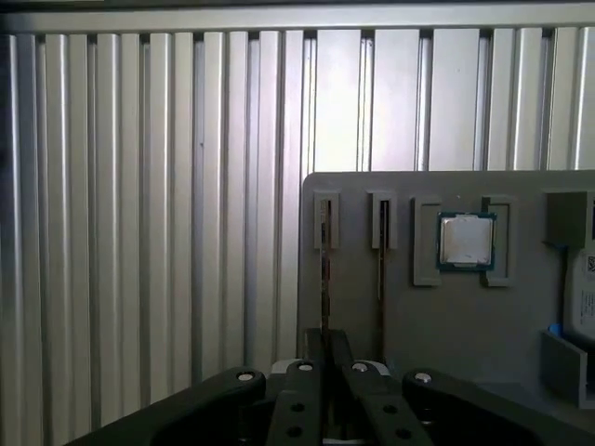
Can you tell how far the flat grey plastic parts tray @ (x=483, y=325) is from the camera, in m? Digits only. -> 0.246
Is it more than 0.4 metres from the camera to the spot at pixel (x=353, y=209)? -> no
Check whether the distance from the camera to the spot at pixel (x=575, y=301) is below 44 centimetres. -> yes
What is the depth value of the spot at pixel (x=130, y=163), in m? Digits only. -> 0.265
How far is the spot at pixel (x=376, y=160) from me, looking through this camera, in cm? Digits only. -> 25.1
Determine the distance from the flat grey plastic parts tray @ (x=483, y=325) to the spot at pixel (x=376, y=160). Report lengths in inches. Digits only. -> 5.3
